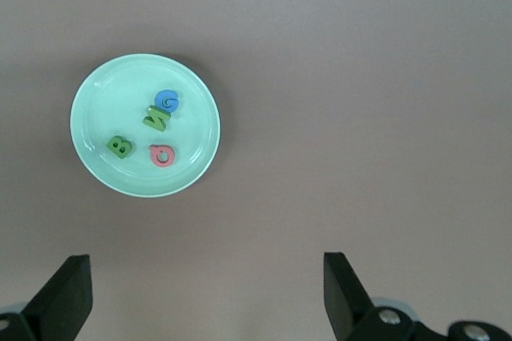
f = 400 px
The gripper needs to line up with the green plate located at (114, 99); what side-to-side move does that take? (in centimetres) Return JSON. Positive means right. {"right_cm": -14.8}
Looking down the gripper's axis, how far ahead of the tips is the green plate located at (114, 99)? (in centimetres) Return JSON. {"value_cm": 38.1}
